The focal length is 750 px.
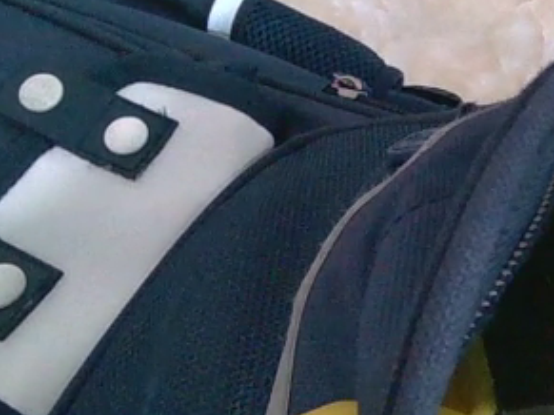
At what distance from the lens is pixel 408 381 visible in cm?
6.9

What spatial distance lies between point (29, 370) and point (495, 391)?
5.99 inches

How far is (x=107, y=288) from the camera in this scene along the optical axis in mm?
230

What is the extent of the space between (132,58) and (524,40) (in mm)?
241

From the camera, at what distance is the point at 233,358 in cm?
20.2

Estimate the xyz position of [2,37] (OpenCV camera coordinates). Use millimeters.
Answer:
(-97, -61, 280)

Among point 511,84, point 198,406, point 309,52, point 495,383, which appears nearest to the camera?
point 495,383

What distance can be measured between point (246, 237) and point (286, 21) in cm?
13.0

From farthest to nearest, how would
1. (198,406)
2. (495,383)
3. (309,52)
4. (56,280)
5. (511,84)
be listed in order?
(511,84), (309,52), (56,280), (198,406), (495,383)

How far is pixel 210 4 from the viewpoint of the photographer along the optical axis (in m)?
0.32

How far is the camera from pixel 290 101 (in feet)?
0.89

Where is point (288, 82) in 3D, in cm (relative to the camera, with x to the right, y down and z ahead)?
(0.5, -4.6, 27.7)

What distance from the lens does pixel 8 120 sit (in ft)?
0.85

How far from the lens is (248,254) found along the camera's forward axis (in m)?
0.22

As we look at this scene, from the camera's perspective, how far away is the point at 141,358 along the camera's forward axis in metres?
0.21

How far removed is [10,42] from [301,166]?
11.7cm

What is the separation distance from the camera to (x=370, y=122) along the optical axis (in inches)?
10.00

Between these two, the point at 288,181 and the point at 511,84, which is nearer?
the point at 288,181

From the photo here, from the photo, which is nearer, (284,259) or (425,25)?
(284,259)

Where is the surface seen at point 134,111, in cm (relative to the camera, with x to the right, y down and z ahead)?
(-4.8, -3.3, 26.2)

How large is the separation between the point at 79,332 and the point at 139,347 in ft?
0.07

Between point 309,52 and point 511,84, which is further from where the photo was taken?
point 511,84

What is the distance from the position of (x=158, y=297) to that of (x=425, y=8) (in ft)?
0.89
